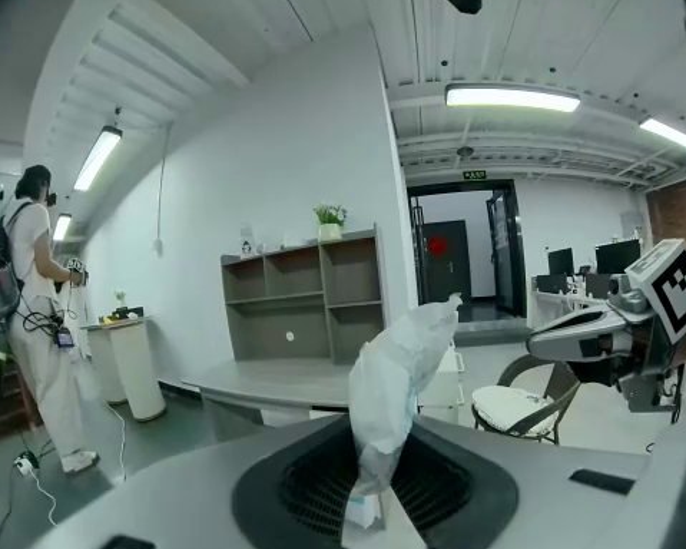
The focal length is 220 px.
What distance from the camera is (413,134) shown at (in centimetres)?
257.1

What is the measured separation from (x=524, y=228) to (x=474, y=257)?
1.035 metres

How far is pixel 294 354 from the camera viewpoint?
1174 mm

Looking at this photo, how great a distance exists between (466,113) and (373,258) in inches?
94.29

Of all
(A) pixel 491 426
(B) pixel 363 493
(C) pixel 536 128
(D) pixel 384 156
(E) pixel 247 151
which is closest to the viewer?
(B) pixel 363 493

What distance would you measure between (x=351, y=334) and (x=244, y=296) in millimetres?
697

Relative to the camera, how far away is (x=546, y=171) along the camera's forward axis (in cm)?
248.5

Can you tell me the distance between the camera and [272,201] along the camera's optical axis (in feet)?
4.053

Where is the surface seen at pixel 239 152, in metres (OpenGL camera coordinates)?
(-0.698, 0.819, -1.345)

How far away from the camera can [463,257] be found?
3630 mm

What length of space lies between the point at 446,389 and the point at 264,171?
1.730 metres

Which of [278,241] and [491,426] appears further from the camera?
[278,241]

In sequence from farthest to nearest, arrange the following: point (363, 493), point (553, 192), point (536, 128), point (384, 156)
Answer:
point (553, 192) > point (536, 128) > point (384, 156) > point (363, 493)

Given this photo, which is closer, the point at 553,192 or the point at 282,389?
the point at 282,389

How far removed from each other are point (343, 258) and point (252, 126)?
113.3cm

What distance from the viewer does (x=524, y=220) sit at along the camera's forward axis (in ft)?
9.217

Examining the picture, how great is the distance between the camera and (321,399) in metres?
0.645

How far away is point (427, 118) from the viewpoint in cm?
220.9

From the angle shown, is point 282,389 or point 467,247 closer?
point 282,389

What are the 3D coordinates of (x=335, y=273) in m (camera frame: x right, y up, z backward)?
(-0.037, 0.008, -1.092)

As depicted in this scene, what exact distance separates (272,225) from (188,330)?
1.104m

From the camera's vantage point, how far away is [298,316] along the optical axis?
45.96 inches

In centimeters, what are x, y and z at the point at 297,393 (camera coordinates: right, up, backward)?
(-17.6, -42.0, -70.4)
